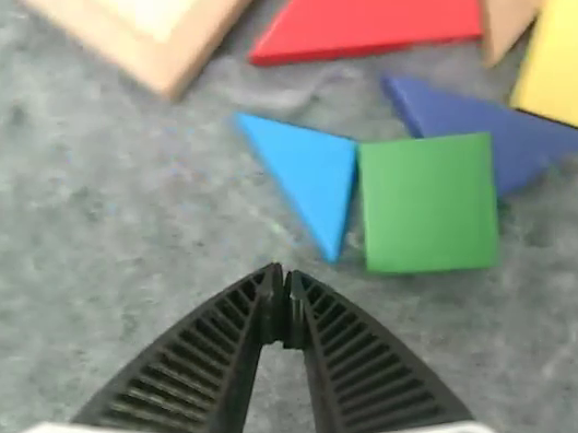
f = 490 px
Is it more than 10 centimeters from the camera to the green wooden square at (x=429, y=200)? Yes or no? Yes
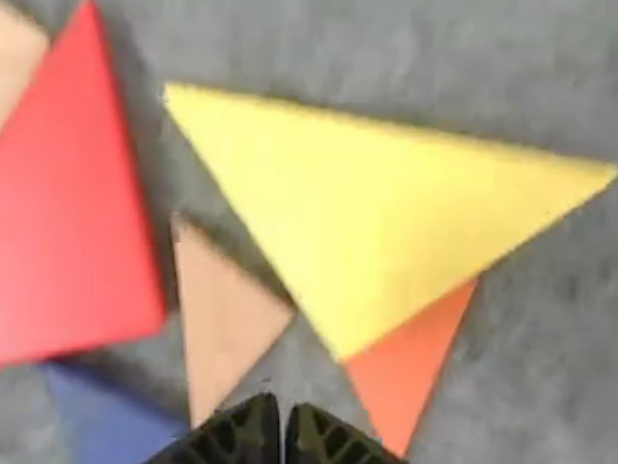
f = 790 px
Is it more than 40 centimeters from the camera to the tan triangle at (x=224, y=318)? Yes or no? No
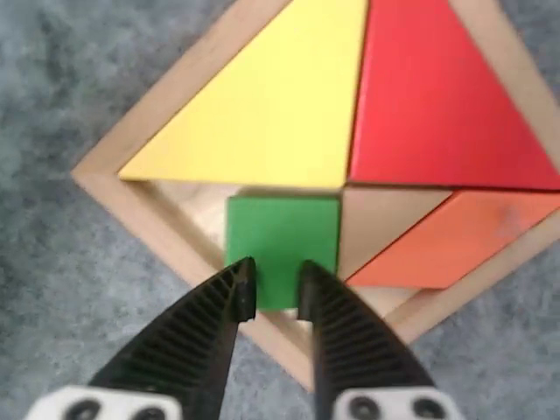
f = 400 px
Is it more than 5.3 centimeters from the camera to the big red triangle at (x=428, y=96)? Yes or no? Yes
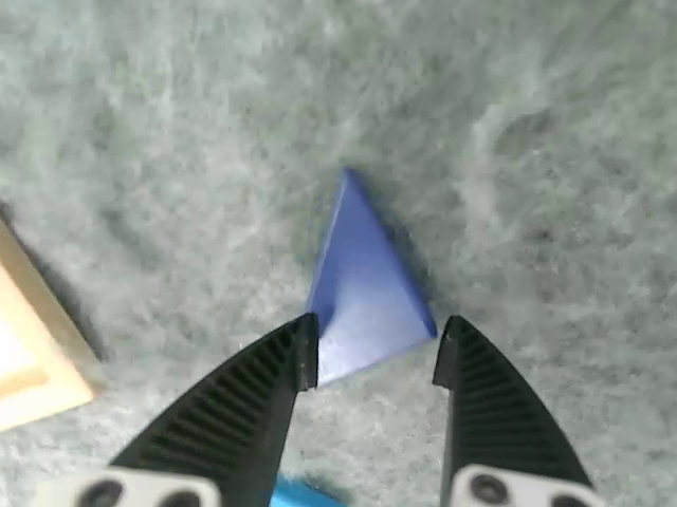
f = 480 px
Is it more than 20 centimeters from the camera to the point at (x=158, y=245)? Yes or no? No
